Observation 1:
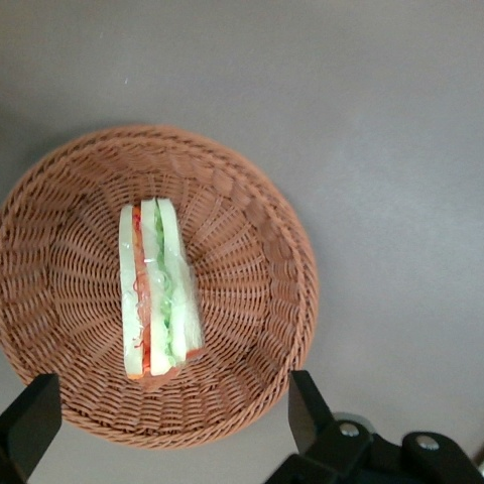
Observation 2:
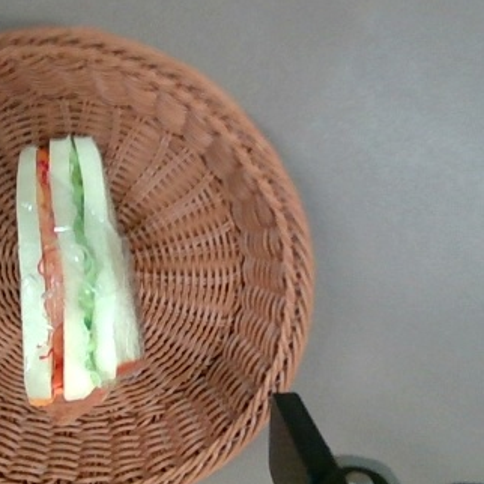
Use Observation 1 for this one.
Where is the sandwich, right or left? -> left
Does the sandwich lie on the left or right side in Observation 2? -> left
